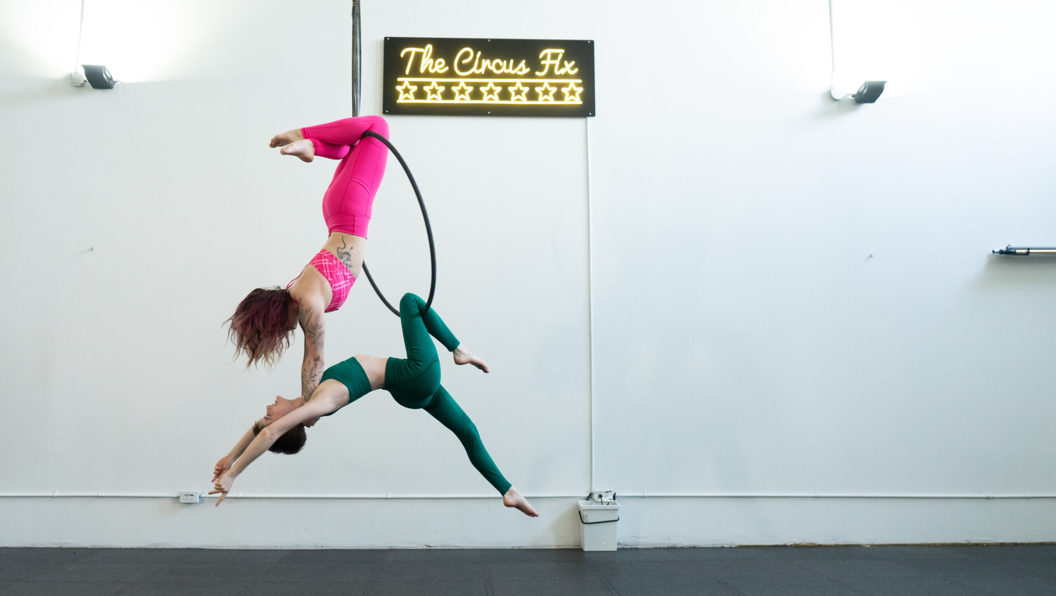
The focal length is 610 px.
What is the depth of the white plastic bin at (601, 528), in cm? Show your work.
Endpoints: (598, 502), (598, 551)
Real size ≈ 35.3 cm
Apparent size = 551 - 502 = 49 px
Depth = focal length · real size / apparent size = 610 · 35.3 / 49 = 439.4 cm
